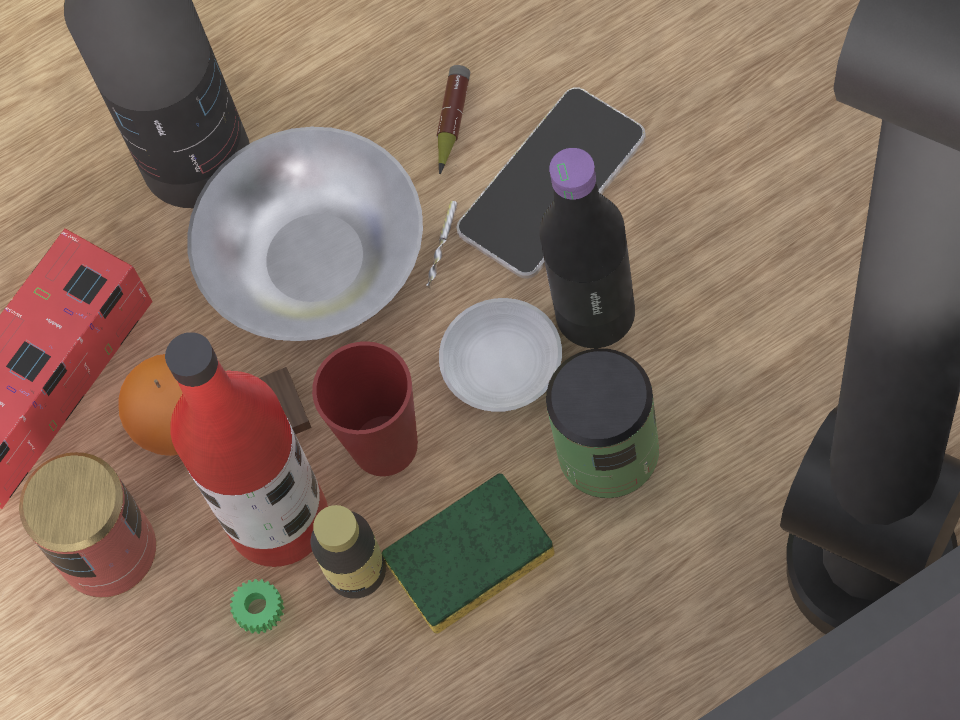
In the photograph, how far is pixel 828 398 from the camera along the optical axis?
1.808 metres

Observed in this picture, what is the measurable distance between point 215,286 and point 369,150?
0.156 m

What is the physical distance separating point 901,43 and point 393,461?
71.7cm

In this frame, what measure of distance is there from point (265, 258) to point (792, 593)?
482 mm

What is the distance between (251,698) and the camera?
1.765 metres

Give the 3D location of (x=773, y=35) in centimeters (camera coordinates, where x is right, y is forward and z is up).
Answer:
(22.9, 193.4, 25.4)

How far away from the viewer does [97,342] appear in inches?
72.86

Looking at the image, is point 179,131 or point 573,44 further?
point 573,44

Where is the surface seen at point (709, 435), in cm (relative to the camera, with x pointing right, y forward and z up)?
(16.8, 180.6, -5.5)

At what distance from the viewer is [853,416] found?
1484 millimetres

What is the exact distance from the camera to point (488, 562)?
1760 millimetres

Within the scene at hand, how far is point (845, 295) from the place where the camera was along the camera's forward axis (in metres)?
1.839

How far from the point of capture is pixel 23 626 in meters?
1.806

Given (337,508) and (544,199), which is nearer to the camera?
(337,508)

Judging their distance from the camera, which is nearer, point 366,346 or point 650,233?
point 366,346

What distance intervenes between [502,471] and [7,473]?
36.5 centimetres

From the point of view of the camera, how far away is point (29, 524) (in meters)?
1.718
